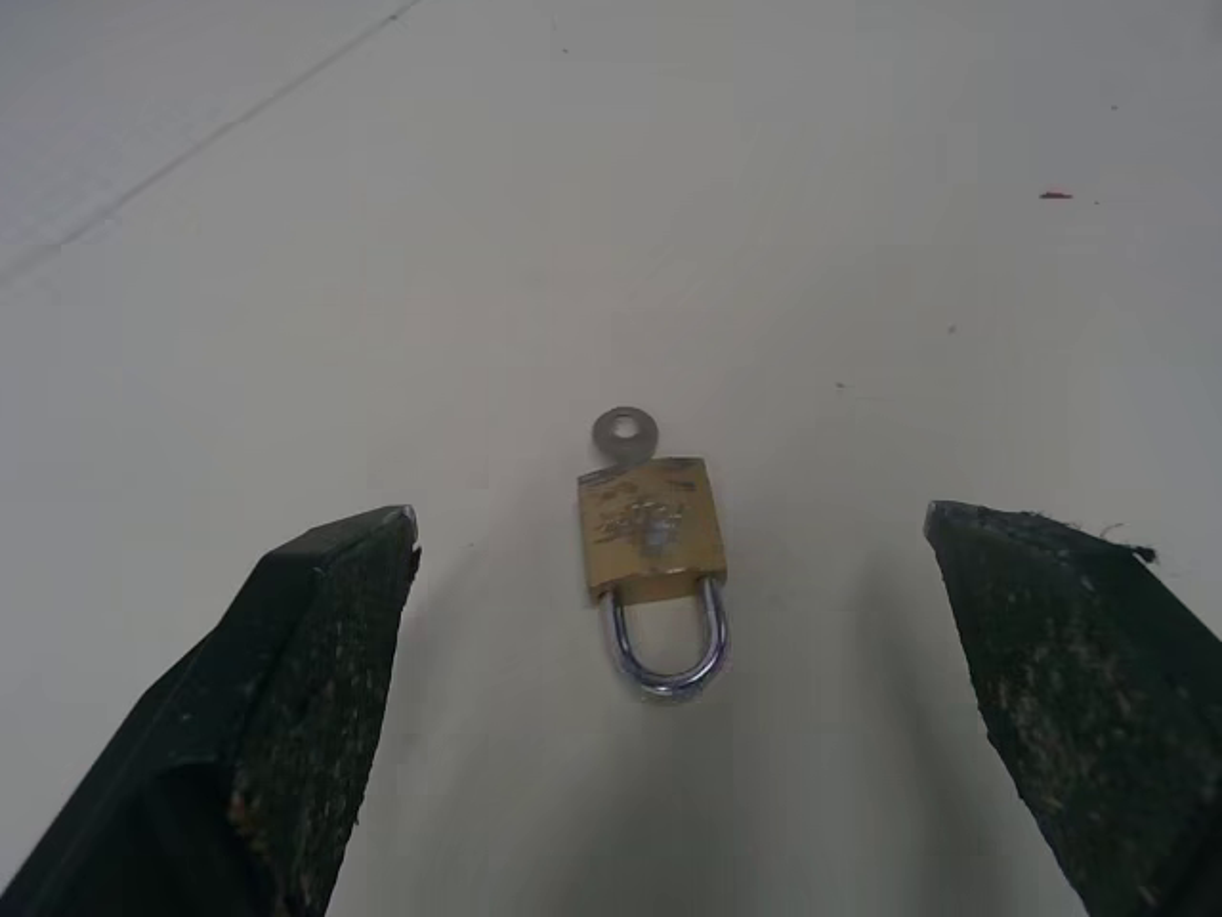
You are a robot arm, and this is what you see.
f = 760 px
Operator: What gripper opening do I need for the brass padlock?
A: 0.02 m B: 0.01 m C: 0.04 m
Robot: A
